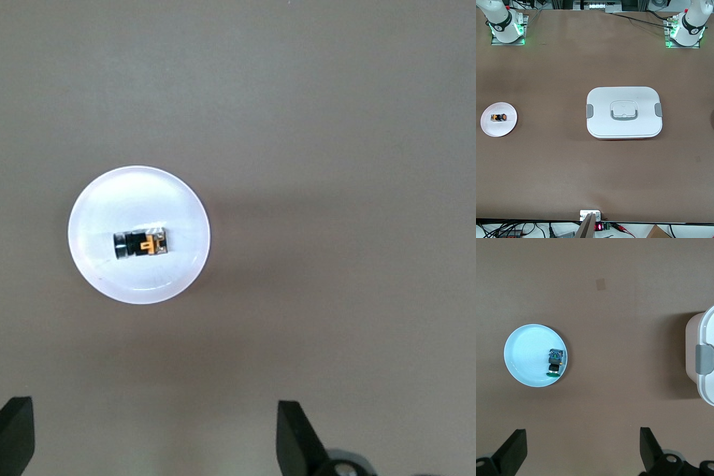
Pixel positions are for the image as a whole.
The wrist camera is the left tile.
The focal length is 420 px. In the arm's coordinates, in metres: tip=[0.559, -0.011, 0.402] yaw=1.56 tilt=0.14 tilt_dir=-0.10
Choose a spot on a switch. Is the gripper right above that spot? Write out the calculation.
Switch: pixel (141, 244)
Spot straight below the gripper: (178, 227)
Offset right in the picture ≈ -0.047 m
Offset up in the picture ≈ -0.016 m
Picture right, in the arm's axes = (cos(yaw), sin(yaw)) = (cos(1.56), sin(1.56)) = (0.011, 1.000)
Picture up, in the arm's axes = (-sin(yaw), cos(yaw)) = (-1.000, 0.011)
Move = offset right * picture right + offset up * picture up = -0.047 * (0.011, 1.000) + (-0.016) * (-1.000, 0.011) = (0.015, -0.047) m
Target = tip + move = (0.559, -0.011) + (0.015, -0.047) = (0.574, -0.058) m
Distance to move = sqrt(0.015^2 + (-0.047)^2) = 0.049 m
Lined up (within 0.02 m)? 0.049 >= 0.02, so no
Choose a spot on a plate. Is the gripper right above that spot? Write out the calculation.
Plate: pixel (136, 195)
Spot straight below the gripper: (178, 227)
Offset right in the picture ≈ -0.054 m
Offset up in the picture ≈ 0.043 m
Picture right, in the arm's axes = (cos(yaw), sin(yaw)) = (cos(1.56), sin(1.56)) = (0.011, 1.000)
Picture up, in the arm's axes = (-sin(yaw), cos(yaw)) = (-1.000, 0.011)
Move = offset right * picture right + offset up * picture up = -0.054 * (0.011, 1.000) + 0.043 * (-1.000, 0.011) = (-0.044, -0.054) m
Target = tip + move = (0.559, -0.011) + (-0.044, -0.054) = (0.515, -0.065) m
Distance to move = sqrt((-0.044)^2 + (-0.054)^2) = 0.070 m
Lined up (within 0.02 m)? 0.070 >= 0.02, so no
